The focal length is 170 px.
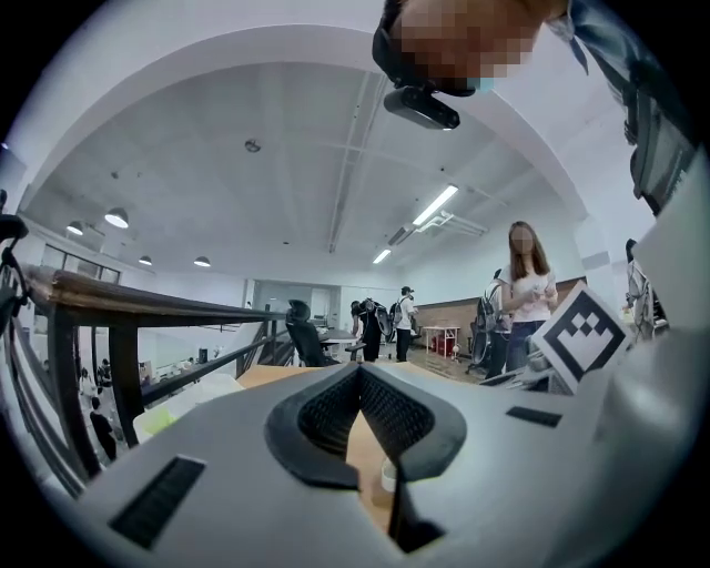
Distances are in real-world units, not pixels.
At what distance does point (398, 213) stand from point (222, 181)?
368.5cm

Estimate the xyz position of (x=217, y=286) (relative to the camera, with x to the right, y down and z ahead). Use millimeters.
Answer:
(-4526, 134, 4579)

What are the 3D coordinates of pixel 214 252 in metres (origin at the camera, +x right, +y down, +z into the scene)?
(-4.740, -1.020, 4.589)

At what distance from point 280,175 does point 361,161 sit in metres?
1.481

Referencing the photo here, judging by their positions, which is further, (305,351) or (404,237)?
(404,237)

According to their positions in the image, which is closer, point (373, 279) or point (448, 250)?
point (448, 250)

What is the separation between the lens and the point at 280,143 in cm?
195.1

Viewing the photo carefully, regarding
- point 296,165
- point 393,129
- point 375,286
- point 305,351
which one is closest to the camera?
point 305,351

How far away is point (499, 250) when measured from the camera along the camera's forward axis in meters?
2.685

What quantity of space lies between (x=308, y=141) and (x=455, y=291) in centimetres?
427.4

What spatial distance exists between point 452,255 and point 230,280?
6680 millimetres

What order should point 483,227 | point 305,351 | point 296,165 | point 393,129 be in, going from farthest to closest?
point 483,227
point 296,165
point 393,129
point 305,351

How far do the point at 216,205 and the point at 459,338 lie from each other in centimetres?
664.2

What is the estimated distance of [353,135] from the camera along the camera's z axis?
6.149 ft

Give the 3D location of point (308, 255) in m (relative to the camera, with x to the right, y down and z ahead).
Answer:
(-1.540, -0.886, 5.319)

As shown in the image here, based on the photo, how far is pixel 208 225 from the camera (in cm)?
368.6

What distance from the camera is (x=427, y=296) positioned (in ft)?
15.566

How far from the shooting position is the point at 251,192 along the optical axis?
2.865 meters

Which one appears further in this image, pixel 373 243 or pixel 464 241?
pixel 373 243

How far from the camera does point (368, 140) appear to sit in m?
1.832

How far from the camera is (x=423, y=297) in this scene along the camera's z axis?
4925 millimetres

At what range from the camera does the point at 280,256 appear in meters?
5.098

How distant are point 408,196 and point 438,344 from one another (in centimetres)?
365.9
